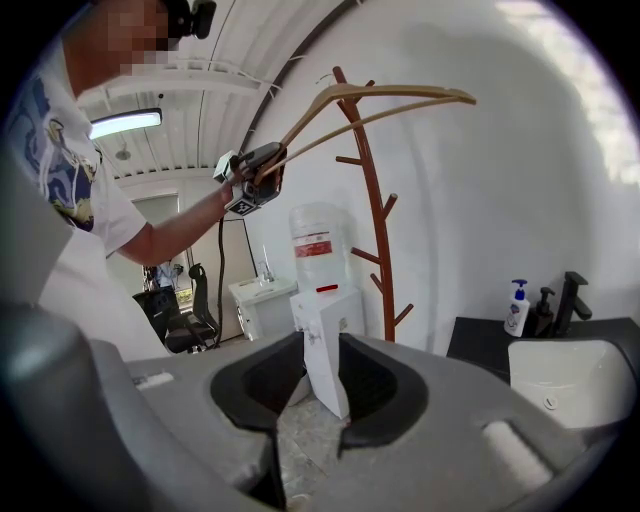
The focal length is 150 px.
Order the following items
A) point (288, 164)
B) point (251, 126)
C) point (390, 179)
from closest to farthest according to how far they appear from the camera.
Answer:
point (390, 179) → point (288, 164) → point (251, 126)

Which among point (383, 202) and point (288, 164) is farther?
point (288, 164)

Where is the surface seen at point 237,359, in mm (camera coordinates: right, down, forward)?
(-38, 48, 56)

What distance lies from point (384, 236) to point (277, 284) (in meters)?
1.23

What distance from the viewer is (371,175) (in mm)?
365

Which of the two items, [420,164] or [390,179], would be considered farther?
[390,179]

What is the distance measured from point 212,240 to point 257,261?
800mm

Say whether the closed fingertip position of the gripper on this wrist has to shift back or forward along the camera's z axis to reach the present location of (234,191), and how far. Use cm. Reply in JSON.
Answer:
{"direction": "forward", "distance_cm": 20.5}

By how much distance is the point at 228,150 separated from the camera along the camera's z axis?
197.4 cm

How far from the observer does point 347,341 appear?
0.09 m

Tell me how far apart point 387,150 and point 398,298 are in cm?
64.3

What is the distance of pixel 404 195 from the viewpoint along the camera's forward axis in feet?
1.73

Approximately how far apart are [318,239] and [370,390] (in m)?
0.64

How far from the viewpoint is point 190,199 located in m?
2.11

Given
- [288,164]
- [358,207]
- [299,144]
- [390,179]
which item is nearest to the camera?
[390,179]

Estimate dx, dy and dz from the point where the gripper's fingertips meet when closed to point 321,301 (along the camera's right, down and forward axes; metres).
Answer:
(0.007, 0.159, 0.573)

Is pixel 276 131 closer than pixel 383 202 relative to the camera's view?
No

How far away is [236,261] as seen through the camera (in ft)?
7.19

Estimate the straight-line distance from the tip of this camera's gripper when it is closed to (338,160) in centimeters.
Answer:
46.0

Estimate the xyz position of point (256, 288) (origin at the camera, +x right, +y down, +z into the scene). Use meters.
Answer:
(-0.647, 0.328, 1.419)

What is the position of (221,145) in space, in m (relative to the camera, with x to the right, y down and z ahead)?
(-1.558, -1.717, 1.791)

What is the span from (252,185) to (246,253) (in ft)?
7.39

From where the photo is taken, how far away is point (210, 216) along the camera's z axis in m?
0.33

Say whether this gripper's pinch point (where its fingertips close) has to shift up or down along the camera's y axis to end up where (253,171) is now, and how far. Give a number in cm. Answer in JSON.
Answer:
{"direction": "up", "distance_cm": 24.6}

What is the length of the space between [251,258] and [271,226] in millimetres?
1080

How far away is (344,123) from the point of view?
0.64m

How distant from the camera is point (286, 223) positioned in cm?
125.5
